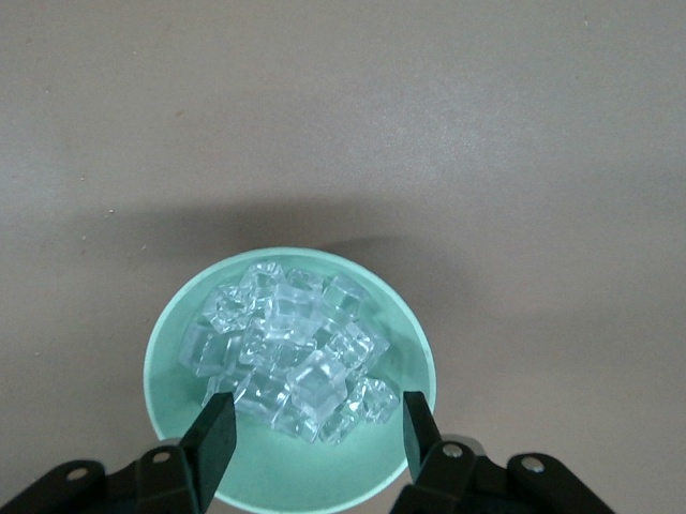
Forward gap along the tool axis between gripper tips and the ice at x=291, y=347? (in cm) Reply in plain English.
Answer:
Around 5.9 cm to go.
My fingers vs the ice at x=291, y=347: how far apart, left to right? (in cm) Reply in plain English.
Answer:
My estimate is 1.8 cm left.
